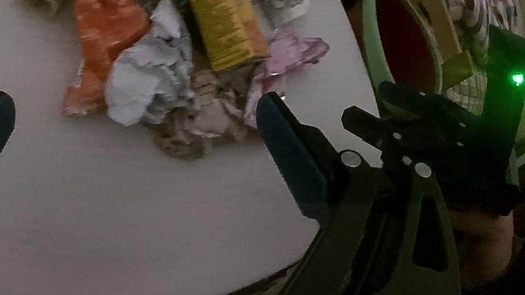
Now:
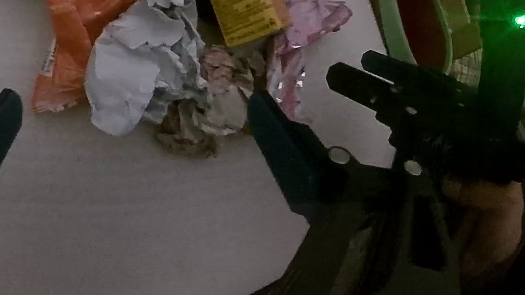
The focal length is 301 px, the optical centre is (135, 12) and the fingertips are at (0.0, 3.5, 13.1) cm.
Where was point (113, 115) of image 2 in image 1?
[123, 109]
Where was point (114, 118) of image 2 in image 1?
[124, 112]
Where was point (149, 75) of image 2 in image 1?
[151, 85]
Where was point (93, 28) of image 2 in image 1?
[113, 53]
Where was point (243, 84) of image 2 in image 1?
[226, 99]
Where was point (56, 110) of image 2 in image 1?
[80, 113]
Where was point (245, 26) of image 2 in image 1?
[227, 55]
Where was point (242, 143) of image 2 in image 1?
[226, 148]
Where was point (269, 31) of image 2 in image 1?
[244, 59]
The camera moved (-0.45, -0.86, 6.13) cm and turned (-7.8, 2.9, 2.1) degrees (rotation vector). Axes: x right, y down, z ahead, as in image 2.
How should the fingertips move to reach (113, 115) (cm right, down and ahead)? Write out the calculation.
In image 1: (123, 109)
Lens distortion: small
Corrected for the turn = (123, 109) rotated by (7.8, -2.9, -2.1) degrees = (111, 66)
Parallax in y = 66 - 115 = -49 px
Pixels from centre = 66 - 12 = 54 px
Depth = (focal length * move down - pixels from centre * move ahead) / parallax = (301 * (-0.86) - 54 * 6.13) / (-49) = (-258.86 - 331.02) / (-49) = -589.88 / (-49) = 12.0 cm
Right of the camera ~ -1.0 cm
Down from the camera ~ 4.3 cm
Offset = (right, down, depth) - fingertips = (-1.0, 4.3, 12.0) - (0.0, 3.5, 13.1) = (-1.0, 0.8, -1.1) cm
If I closed now, would that point be between the fingertips? yes
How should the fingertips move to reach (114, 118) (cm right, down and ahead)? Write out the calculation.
In image 1: (124, 112)
Lens distortion: small
Corrected for the turn = (124, 112) rotated by (7.8, -2.9, -2.1) degrees = (112, 69)
Parallax in y = 69 - 118 = -49 px
Pixels from centre = 69 - 12 = 57 px
Depth = (focal length * move down - pixels from centre * move ahead) / parallax = (301 * (-0.86) - 57 * 6.13) / (-49) = (-258.86 - 349.41) / (-49) = -608.27 / (-49) = 12.4 cm
Right of the camera ~ -0.9 cm
Down from the camera ~ 4.6 cm
Offset = (right, down, depth) - fingertips = (-0.9, 4.6, 12.4) - (0.0, 3.5, 13.1) = (-0.9, 1.1, -0.7) cm
If I closed now, would that point be between the fingertips? yes
